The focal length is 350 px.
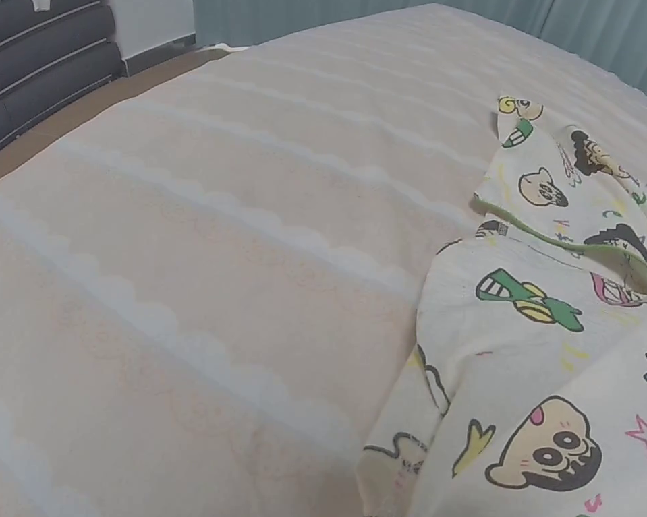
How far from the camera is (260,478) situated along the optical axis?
10.1cm

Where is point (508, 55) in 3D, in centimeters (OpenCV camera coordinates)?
(32.5, -40.4, 58.2)

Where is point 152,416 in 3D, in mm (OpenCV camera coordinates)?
(-66, 55, 116)

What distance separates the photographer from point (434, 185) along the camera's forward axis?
0.226 m

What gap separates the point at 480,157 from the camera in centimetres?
26.4

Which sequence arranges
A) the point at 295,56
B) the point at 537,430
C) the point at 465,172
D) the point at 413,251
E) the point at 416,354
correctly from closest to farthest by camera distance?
the point at 537,430 → the point at 416,354 → the point at 413,251 → the point at 465,172 → the point at 295,56

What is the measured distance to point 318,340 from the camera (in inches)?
5.51

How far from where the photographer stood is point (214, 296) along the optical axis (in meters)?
0.156

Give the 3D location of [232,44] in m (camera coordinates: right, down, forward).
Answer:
(-0.521, -1.201, 1.871)

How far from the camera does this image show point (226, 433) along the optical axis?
0.368ft

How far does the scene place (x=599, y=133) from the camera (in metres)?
0.371

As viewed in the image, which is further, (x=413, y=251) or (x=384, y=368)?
(x=413, y=251)

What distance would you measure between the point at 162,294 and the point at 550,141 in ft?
1.008

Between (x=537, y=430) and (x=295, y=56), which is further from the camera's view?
(x=295, y=56)

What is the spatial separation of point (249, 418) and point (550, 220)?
197 mm

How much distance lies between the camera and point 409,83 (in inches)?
14.84

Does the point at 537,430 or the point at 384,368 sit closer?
the point at 537,430

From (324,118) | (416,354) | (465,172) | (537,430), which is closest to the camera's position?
(537,430)

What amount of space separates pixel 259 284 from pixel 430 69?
1.323 feet

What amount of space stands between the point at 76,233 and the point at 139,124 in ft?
0.458

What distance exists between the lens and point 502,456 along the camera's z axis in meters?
0.086

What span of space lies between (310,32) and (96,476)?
62.3 cm

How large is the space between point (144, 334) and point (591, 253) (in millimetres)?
232
